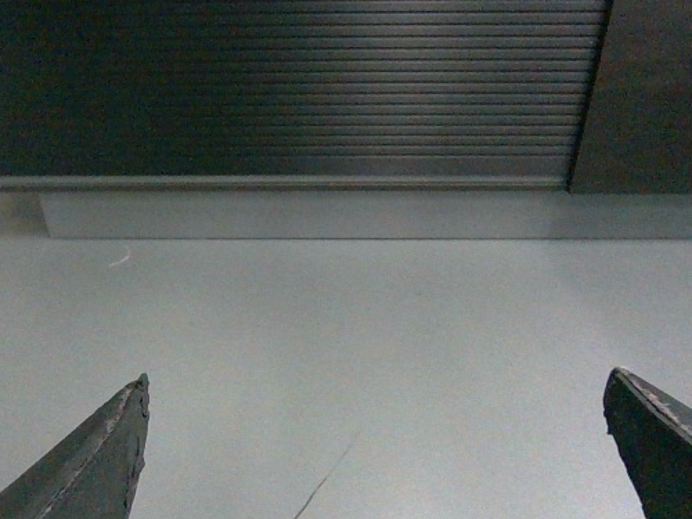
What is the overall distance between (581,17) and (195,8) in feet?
2.385

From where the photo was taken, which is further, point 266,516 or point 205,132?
point 205,132

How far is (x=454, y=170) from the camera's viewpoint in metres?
1.200

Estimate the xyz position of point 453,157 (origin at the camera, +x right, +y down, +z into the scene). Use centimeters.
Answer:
(22.5, -21.6, 118.6)

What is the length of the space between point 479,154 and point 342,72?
1.090 feet

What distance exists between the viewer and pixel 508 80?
3.662 ft

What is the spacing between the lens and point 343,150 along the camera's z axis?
1177 millimetres

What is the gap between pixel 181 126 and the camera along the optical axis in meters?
1.152

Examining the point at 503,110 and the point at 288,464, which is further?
the point at 503,110

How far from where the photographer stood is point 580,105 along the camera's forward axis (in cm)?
114.2

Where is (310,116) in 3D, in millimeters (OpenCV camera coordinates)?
(-73, -293, 1145)

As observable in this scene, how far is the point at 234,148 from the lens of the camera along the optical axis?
1.175 m

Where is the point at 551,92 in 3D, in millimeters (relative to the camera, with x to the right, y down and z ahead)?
(407, -333, 1127)

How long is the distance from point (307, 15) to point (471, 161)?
0.443 m

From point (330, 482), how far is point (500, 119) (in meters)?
0.787

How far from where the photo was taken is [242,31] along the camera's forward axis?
1066 millimetres

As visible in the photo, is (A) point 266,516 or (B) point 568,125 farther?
(B) point 568,125

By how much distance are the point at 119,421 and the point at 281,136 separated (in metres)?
1.119

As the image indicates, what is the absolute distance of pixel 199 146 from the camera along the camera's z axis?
3.843 feet

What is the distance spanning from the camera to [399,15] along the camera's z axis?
1059 mm

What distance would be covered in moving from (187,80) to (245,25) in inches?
6.37
